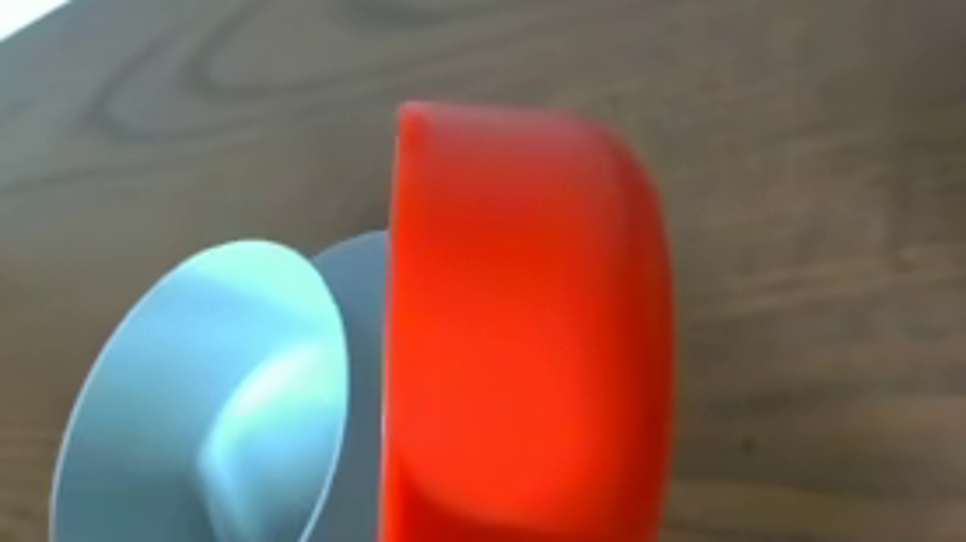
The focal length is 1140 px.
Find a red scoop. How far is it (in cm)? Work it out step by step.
Location: (526, 375)
Opposite edges: (386, 428), (666, 439)
Span in pixels = √((666 - 386)² + (439 - 428)²) = 280 px
True span ≈ 2.4 cm
Distance from the camera = focal length × true span / span in pixels = 1140 × 2.4 / 280 = 9.8 cm
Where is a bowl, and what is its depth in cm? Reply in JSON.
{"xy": [208, 459], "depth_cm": 35.9}
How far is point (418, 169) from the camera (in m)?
0.10
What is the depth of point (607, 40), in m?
0.37
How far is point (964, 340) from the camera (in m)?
0.26
